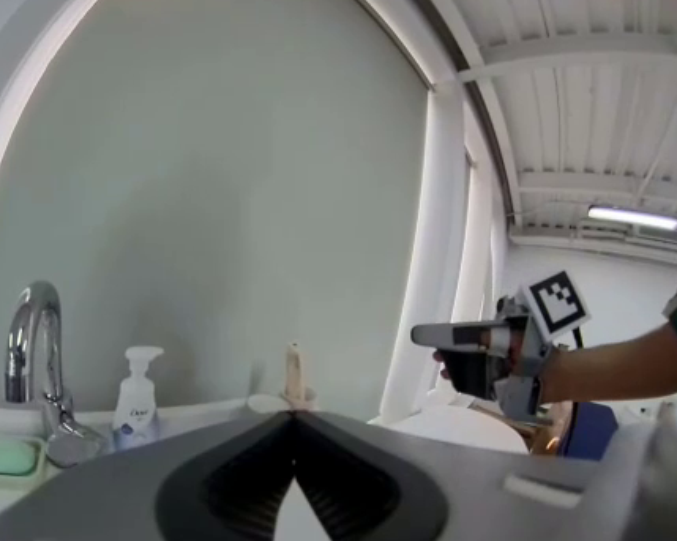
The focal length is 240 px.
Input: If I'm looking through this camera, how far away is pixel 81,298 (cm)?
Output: 27.7cm
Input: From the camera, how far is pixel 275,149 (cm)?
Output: 60.7cm
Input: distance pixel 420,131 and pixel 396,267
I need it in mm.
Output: 871mm
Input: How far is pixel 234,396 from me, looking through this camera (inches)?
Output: 21.0in
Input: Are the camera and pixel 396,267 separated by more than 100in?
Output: no
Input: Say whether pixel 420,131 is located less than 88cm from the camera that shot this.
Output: no
